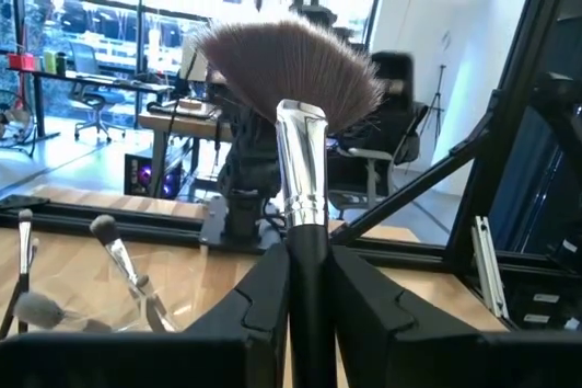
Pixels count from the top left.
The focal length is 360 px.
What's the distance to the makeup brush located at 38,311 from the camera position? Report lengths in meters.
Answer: 0.229 m
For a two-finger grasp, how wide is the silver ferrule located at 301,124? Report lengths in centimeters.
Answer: 1.4 cm
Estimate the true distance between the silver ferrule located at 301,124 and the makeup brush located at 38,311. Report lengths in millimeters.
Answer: 222 mm
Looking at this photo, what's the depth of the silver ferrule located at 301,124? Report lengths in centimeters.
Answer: 11.4 cm
